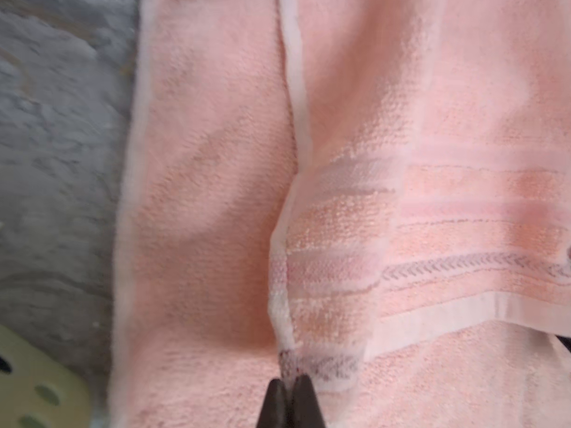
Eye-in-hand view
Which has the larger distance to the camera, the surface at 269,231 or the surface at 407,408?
The surface at 407,408 is farther.
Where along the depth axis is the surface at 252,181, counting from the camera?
5 inches.
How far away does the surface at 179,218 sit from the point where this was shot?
The surface at 179,218 sits about 5 inches away.
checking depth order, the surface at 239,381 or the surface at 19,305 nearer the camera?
Looks like the surface at 19,305.
